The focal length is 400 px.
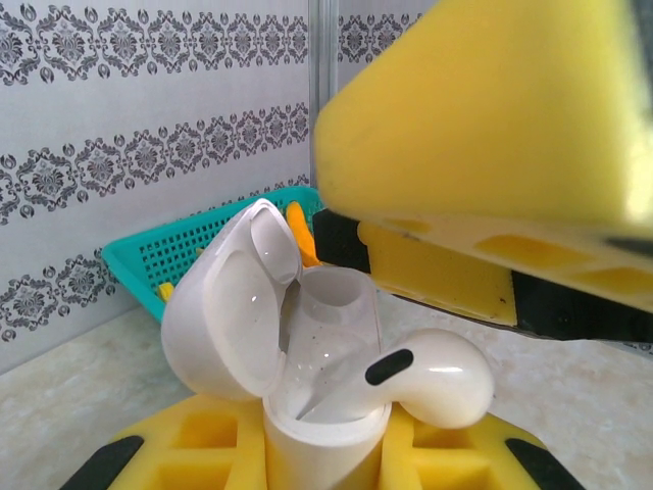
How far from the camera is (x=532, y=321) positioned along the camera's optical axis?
112 mm

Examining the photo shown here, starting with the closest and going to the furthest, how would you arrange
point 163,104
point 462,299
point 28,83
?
point 462,299 → point 28,83 → point 163,104

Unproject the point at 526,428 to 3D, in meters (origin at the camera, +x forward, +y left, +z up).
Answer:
(0.395, -0.206, -0.179)

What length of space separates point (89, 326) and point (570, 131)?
60.3 centimetres

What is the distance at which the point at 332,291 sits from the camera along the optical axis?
0.304 feet

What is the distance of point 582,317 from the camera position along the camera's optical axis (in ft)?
0.37

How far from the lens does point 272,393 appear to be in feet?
0.25

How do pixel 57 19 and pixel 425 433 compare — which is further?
pixel 57 19

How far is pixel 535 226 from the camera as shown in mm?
39

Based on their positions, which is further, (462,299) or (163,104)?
(163,104)

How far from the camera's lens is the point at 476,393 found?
7.2 centimetres

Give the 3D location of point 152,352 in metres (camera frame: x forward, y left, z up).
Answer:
(0.490, 0.205, -0.128)

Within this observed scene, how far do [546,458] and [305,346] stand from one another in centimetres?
4.6

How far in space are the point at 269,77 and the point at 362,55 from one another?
158 millimetres

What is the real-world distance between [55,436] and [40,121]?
32.1 cm

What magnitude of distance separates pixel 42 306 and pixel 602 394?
648mm

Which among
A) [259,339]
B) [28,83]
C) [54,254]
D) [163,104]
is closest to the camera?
[259,339]

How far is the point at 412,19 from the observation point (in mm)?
588

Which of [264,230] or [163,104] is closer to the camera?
[264,230]

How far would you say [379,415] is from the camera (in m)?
0.07

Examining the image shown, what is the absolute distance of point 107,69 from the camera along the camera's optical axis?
457mm

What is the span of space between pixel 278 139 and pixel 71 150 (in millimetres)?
332

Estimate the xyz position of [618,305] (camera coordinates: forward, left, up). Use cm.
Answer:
(10.4, -7.8, -1.5)
